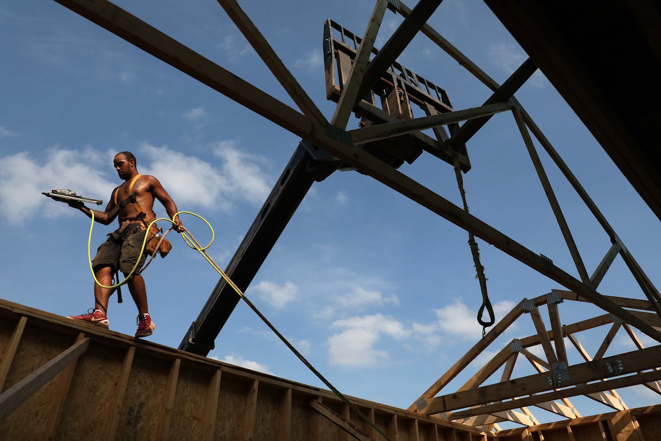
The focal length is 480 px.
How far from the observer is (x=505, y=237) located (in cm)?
423

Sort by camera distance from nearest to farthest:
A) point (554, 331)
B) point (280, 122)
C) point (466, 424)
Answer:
point (280, 122) → point (554, 331) → point (466, 424)

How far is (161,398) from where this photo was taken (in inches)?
187

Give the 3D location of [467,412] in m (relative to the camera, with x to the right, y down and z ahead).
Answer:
(2.48, 3.48, 8.62)

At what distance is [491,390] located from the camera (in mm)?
7754

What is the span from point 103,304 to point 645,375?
24.5ft

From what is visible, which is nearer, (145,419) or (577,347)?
(145,419)

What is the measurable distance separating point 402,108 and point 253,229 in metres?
2.48

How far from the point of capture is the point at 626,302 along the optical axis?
7793 mm

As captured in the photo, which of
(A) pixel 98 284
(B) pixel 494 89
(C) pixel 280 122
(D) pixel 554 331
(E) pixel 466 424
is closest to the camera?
(C) pixel 280 122

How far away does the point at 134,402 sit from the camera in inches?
178

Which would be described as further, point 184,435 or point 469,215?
point 184,435

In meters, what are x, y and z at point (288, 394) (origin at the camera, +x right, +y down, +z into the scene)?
(-0.51, 2.09, 5.75)

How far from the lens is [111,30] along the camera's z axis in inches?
91.5

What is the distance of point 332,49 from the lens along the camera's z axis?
18.3 feet

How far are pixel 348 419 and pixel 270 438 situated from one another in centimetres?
145

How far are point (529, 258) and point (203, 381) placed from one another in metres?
3.57

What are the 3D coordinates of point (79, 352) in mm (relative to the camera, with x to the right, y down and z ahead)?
(-2151, 1126, 4086)

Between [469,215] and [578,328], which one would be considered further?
[578,328]

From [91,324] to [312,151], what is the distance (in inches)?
115

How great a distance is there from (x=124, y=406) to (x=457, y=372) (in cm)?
589

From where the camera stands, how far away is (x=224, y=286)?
21.0 ft

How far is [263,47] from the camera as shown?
2867 mm
